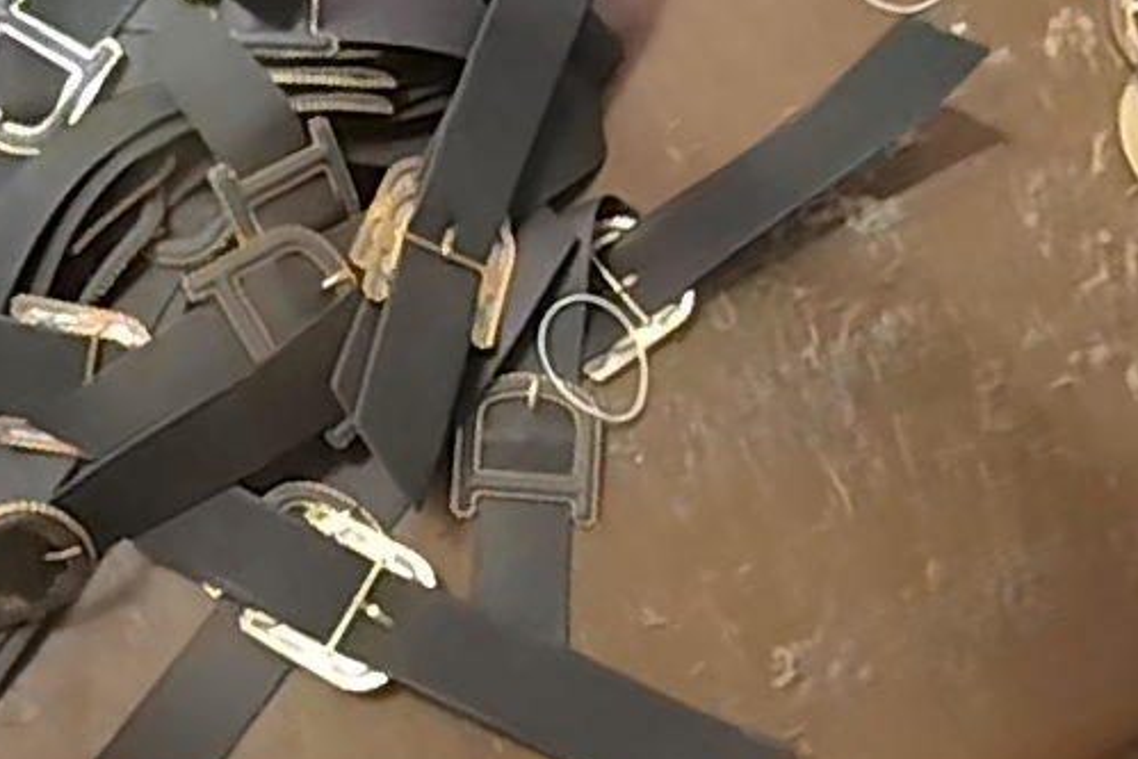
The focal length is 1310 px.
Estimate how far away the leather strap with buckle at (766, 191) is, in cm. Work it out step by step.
Edge pixels: (620, 296), (971, 40)
Actual size ≈ 15.5 cm
Apparent size = √((971 - 620)² + (296 - 40)²) = 434 px
Depth = focal length × actual size / apparent size = 1310 × 15.5 / 434 = 46.8 cm
